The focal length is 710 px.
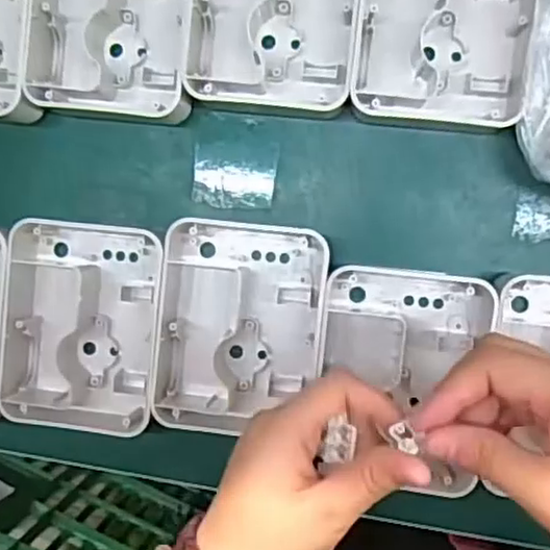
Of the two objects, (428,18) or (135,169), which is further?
(135,169)

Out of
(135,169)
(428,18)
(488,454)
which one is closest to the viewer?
(488,454)

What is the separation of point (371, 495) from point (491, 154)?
9.38 inches

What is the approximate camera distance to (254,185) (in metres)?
0.453

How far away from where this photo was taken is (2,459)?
595mm

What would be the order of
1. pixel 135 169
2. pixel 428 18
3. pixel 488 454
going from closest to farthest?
pixel 488 454
pixel 428 18
pixel 135 169

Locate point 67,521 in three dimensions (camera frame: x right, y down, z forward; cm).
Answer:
(-17.1, 20.2, 57.9)

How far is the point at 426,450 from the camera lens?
0.278 m

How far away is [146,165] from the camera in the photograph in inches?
18.35

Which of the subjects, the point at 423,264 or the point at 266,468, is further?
the point at 423,264

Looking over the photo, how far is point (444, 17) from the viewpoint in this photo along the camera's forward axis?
418mm

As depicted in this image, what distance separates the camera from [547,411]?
26.2 centimetres

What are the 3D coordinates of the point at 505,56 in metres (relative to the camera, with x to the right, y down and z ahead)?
(0.136, -0.129, 0.423)

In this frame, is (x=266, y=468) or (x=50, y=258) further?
(x=50, y=258)

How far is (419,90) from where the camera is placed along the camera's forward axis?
430 mm

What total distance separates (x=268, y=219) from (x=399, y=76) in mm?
118

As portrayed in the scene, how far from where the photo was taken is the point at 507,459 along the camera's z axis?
0.267 meters

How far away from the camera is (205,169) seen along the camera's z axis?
0.456 metres

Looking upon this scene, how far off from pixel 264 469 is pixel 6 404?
0.725 feet

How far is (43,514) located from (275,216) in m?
0.317

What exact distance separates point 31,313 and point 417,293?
249 millimetres

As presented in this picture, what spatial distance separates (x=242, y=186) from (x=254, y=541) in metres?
0.237

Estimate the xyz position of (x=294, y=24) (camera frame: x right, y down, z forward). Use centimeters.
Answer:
(1.2, -15.4, 43.6)
